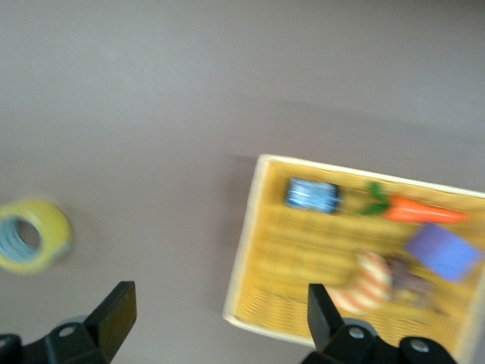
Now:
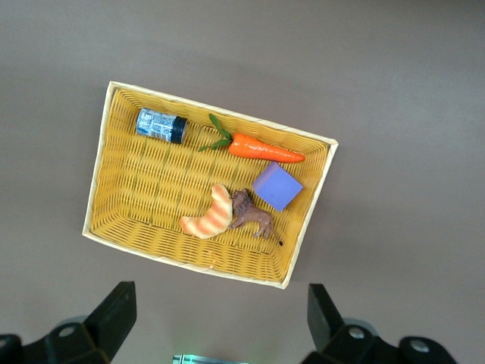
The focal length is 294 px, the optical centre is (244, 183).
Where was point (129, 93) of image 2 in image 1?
[279, 164]
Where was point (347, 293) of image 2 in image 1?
out of view
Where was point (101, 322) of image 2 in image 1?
on the gripper
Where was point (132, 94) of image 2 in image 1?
[283, 165]
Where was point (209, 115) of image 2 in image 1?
[371, 183]
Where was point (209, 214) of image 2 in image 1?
[362, 287]
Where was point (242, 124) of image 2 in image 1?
[406, 189]
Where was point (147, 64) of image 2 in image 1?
[286, 126]
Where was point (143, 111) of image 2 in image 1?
[295, 181]
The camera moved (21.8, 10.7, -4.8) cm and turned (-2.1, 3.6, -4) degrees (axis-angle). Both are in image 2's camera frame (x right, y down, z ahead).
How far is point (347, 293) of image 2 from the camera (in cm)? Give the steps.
Same point in image 1: out of view, so can't triangulate
Estimated depth ≈ 61.9 cm
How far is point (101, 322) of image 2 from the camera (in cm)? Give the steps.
Same point in image 1: it moves with the camera, so can't triangulate
Estimated depth ≈ 11.4 cm
